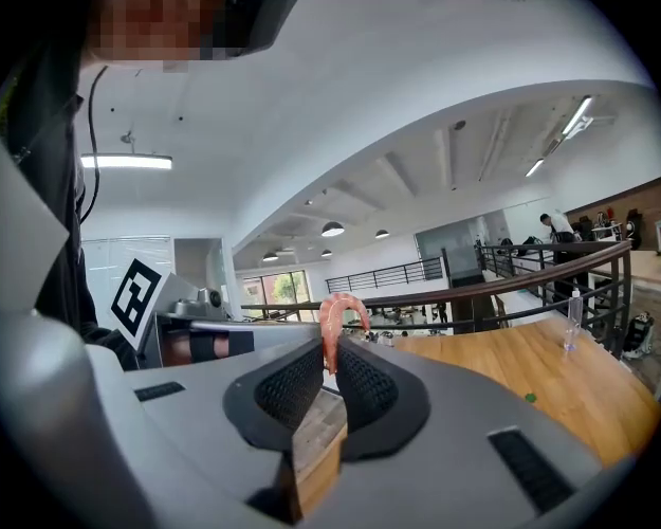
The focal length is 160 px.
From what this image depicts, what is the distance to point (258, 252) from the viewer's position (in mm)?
5633

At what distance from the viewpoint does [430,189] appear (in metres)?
4.828

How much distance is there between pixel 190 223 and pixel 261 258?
3499 millimetres

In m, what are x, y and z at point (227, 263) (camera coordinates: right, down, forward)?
(-1.898, -0.006, 2.669)

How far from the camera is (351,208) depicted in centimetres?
532.8

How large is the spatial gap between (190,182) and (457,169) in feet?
21.471

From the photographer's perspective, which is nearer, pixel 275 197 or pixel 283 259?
pixel 275 197

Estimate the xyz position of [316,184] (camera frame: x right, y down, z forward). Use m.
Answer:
(-0.132, -0.767, 1.435)

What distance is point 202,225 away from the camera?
2.381m

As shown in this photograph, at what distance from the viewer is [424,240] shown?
5514mm

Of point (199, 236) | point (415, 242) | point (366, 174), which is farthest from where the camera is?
point (415, 242)

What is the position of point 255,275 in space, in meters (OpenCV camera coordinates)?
(-3.017, 0.451, 6.078)

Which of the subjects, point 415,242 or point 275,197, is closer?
point 275,197

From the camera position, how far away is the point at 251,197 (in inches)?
91.19

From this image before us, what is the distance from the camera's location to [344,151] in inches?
45.09

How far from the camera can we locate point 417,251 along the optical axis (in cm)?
555.8

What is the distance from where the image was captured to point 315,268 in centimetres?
783.7

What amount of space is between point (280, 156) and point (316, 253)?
5.434 m

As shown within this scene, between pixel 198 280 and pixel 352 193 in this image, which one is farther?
pixel 352 193

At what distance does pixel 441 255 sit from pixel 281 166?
19.143 ft

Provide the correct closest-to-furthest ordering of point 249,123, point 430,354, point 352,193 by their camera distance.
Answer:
point 430,354
point 249,123
point 352,193

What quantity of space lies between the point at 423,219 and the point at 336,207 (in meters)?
3.182

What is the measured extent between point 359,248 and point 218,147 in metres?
6.004
